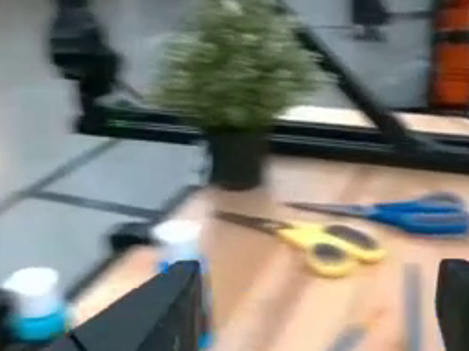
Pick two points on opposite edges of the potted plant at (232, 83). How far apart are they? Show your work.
True span ≈ 13.6 cm
Edge pixels: (167, 46), (282, 112)
Span in the image = sqrt((282 - 167)^2 + (112 - 46)^2) = 133 px
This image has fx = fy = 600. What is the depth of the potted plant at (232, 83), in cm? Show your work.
Distance = focal length * true span / span in the image = 600 * 13.6 / 133 = 61.4 cm
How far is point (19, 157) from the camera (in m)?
2.938
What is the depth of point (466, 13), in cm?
238.6
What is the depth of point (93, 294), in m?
0.530
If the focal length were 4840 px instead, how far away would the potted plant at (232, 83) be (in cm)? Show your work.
Distance = focal length * true span / span in the image = 4840 * 13.6 / 133 = 494.9 cm
